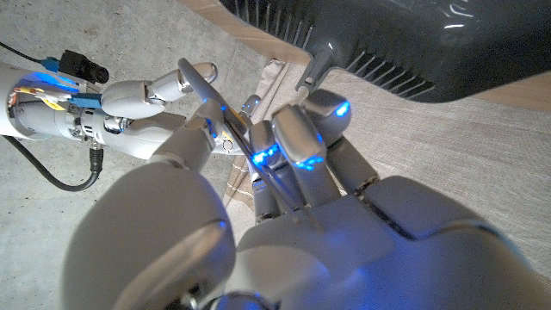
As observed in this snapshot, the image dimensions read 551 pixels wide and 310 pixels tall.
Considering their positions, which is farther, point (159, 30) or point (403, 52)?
point (159, 30)

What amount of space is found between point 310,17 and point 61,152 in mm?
814

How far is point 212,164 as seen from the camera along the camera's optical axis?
96.1 cm

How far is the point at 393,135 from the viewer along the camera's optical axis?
473 millimetres

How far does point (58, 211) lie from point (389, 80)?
99.8cm

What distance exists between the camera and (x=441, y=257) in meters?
0.05

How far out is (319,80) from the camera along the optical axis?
0.927ft

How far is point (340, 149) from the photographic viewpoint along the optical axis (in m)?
0.10

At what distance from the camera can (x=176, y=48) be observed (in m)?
0.67

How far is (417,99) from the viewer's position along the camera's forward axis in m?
0.23

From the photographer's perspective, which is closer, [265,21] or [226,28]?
[265,21]

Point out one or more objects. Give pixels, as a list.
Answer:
- thin metal blade (207, 89)

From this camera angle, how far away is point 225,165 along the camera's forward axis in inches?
39.90

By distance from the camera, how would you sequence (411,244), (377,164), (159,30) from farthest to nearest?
(159,30) → (377,164) → (411,244)

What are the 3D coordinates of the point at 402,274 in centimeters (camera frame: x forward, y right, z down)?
(5.3, 3.6, 2.9)

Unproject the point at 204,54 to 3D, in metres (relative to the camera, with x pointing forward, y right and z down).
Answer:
(0.721, -0.254, -0.363)

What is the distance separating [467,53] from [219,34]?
2.419 feet

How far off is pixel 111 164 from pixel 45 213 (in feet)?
0.77
